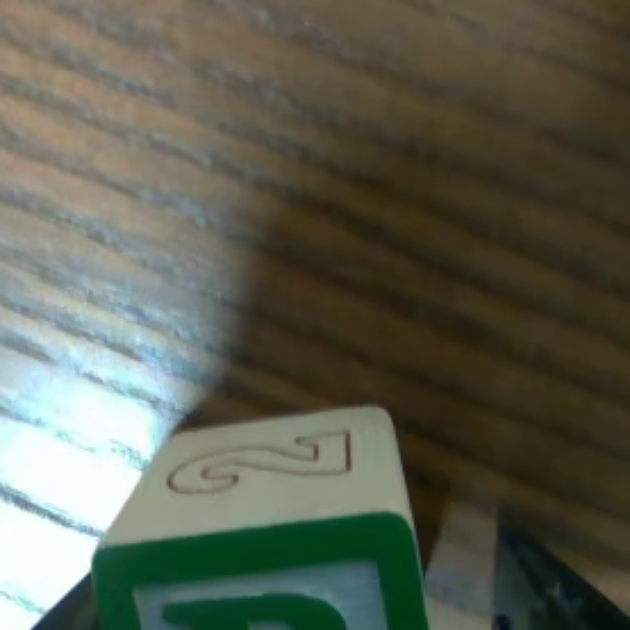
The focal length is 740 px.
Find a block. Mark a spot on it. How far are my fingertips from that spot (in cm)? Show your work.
Where the fingertips would meet: at (296, 601), depth ≈ 9.5 cm
Block: at (255, 562), depth ≈ 6.9 cm
Forward = object depth - fingertip depth = 6.9 - 9.5 = -2.6 cm
Right of the fingertips ≈ -0.4 cm
Down from the fingertips ≈ -1.3 cm
Distance = sqrt(forward^2 + right^2 + down^2) = sqrt((-2.6)^2 + (-0.4)^2 + (-1.3)^2) = 2.9 cm
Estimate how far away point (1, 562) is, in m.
0.103
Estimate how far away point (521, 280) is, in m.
0.091
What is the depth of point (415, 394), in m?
0.094
